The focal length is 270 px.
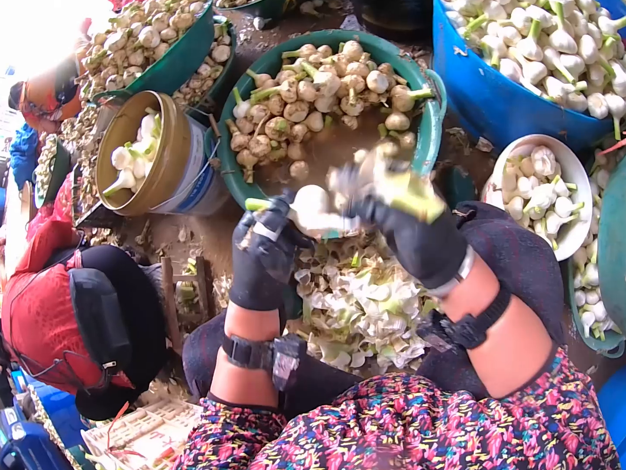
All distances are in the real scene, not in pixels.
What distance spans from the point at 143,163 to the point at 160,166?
13.4 cm

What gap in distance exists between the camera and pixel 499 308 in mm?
192

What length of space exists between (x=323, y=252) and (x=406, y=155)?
328mm

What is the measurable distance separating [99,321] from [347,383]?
1.804 feet

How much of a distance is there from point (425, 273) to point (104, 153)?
0.788m

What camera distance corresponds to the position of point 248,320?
0.284 meters

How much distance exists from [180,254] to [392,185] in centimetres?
85.6

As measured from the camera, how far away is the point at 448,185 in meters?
0.625

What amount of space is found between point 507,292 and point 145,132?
75.0cm

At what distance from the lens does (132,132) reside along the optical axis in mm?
560

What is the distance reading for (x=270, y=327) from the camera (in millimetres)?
302

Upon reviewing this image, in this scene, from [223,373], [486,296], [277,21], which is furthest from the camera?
[277,21]

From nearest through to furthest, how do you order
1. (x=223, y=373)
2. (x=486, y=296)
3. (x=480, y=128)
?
(x=486, y=296) → (x=223, y=373) → (x=480, y=128)

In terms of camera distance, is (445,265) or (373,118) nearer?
(445,265)

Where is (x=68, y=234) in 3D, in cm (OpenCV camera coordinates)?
(-83.3, 1.0, 62.3)

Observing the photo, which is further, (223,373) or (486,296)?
(223,373)

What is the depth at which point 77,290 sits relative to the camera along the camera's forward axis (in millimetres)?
422

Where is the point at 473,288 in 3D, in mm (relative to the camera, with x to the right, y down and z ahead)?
(139, 48, 200)

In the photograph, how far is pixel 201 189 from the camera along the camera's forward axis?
2.123 ft

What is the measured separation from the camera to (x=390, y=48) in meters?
0.524

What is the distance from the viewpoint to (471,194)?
0.582 meters

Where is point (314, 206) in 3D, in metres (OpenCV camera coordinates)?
(0.001, -0.029, 0.276)

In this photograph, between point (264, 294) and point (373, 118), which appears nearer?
point (264, 294)
